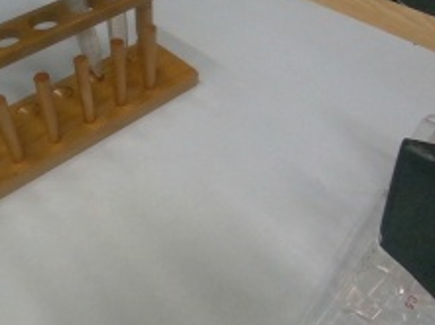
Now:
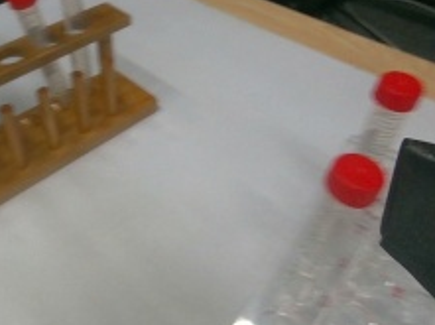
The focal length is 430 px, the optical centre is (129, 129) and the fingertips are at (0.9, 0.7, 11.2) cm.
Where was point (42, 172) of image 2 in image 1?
[76, 147]
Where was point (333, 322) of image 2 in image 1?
[419, 323]
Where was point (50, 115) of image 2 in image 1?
[86, 85]
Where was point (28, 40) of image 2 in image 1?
[64, 4]
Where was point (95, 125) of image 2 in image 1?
[132, 98]
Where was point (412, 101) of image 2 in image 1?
out of view
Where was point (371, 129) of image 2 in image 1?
out of view
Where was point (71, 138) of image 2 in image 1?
[107, 112]
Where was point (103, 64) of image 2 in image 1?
[140, 33]
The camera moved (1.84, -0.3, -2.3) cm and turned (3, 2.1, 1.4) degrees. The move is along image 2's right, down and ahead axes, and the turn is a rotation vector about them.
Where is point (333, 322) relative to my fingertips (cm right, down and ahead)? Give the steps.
Same point in image 1: (419, 323)
Lens distortion: small
Corrected for the turn = (419, 323) rotated by (-3, -2.1, -1.4) degrees = (408, 339)
Parallax in x = 408 − 333 = 75 px
Pixels from centre = 408 − 129 = 279 px
Depth = (focal length × move right − pixels from centre × move ahead) / parallax = (430 × 1.84 − 279 × (-2.3)) / 75 = (791.2 − (-641.7)) / 75 = 1432.9 / 75 = 19.1 cm
Right of the camera = (x − centre x) × depth / focal length = (333 − 129) × 19.1 / 430 = 9.1 cm
Down from the camera = (y − centre y) × depth / focal length = (322 − 129) × 19.1 / 430 = 8.6 cm
From the fingertips = (right, down, depth) − fingertips = (9.1, 8.6, 19.1) − (0.9, 0.7, 11.2) = (8.2, 7.9, 7.9) cm
Between the fingers? no
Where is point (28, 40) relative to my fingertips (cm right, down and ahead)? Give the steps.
Same point in image 1: (64, 4)
Lens distortion: small
Corrected for the turn = (64, 4) rotated by (-3, -2.1, -1.4) degrees = (46, 29)
Parallax in x = 46 − 28 = 18 px
Pixels from centre = 46 − 129 = -83 px
Depth = (focal length × move right − pixels from centre × move ahead) / parallax = (430 × 1.84 − (-83) × (-2.3)) / 18 = (791.2 − 190.9) / 18 = 600.3 / 18 = 33.3 cm
Right of the camera = (x − centre x) × depth / focal length = (28 − 129) × 33.3 / 430 = -7.8 cm
Down from the camera = (y − centre y) × depth / focal length = (40 − 129) × 33.3 / 430 = -6.9 cm
From the fingertips = (right, down, depth) − fingertips = (-7.8, -6.9, 33.3) − (0.9, 0.7, 11.2) = (-8.7, -7.6, 22.1) cm
Between the fingers? no
